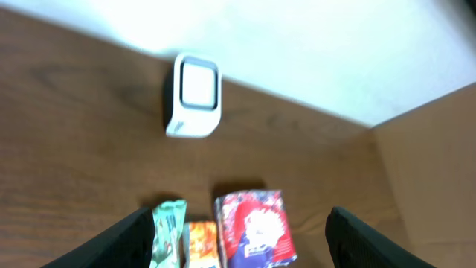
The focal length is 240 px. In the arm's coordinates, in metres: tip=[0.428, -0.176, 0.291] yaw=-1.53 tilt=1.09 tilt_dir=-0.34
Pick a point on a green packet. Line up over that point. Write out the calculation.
Green packet: at (169, 212)
Going straight down, the gripper lands at: (103, 251)
Offset right in the image ≈ 0.064 m
Offset up in the image ≈ 0.050 m
Image right, in the arm's axes = (cos(yaw), sin(yaw)) = (cos(-1.53), sin(-1.53)) = (0.041, -0.999)
Image up, in the arm's axes = (-sin(yaw), cos(yaw)) = (0.999, 0.041)
Move = offset right · image right + offset up · image up = 0.064 · (0.041, -0.999) + 0.050 · (0.999, 0.041) = (0.053, -0.062) m
Target = tip + move = (0.428, -0.176) + (0.053, -0.062) = (0.481, -0.238) m
Length of the move = √(0.053² + (-0.062)²) = 0.082 m
Already lined up (within 0.02 m)? 0.082 ≥ 0.02, so no
